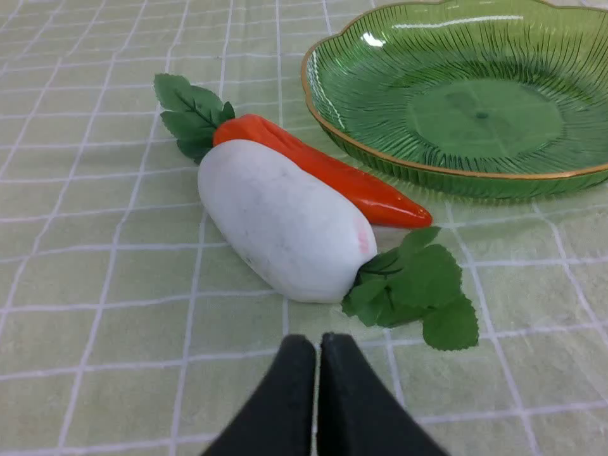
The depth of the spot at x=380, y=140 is 0.387 m.
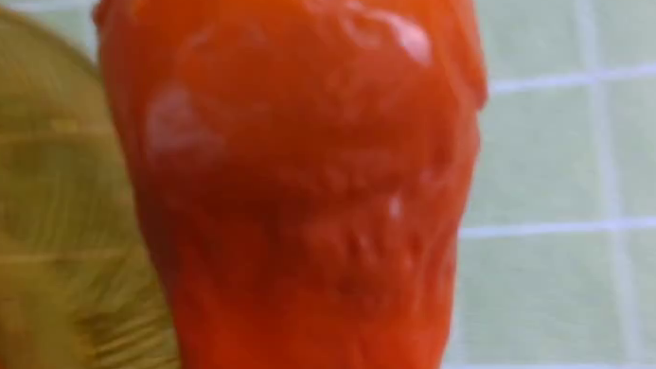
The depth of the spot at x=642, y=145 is 0.220 m.
